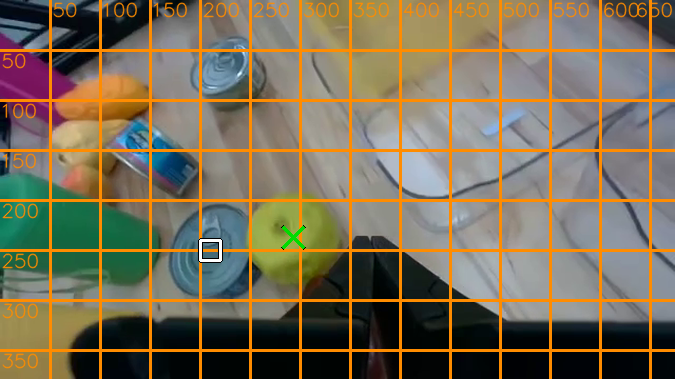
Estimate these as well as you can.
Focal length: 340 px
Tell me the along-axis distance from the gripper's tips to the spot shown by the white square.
179 millimetres.

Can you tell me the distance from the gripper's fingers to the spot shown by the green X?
154 millimetres.

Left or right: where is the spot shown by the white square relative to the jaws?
Left.

